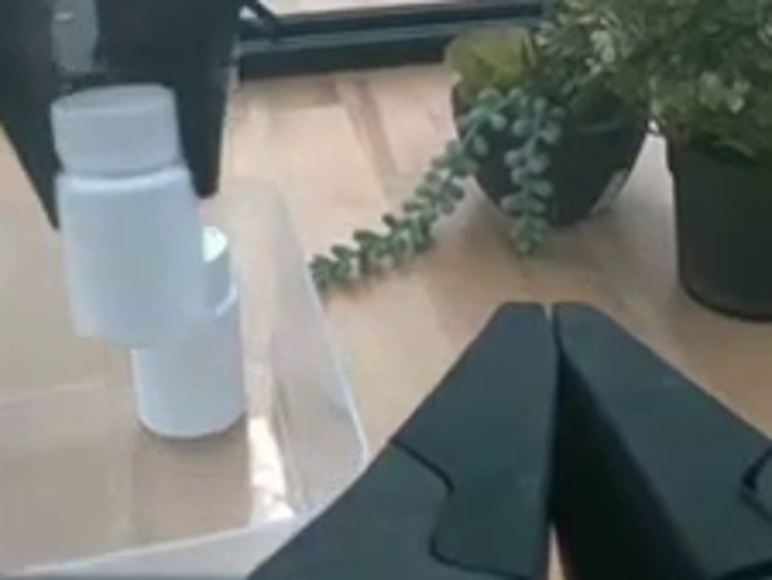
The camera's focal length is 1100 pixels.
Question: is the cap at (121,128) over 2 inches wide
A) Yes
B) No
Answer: B

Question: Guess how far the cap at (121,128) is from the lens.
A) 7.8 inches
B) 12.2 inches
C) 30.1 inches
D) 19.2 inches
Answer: B

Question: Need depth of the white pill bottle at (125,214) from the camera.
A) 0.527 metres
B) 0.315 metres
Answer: B

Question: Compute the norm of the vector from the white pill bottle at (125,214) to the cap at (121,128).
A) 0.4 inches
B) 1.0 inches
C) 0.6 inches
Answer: B

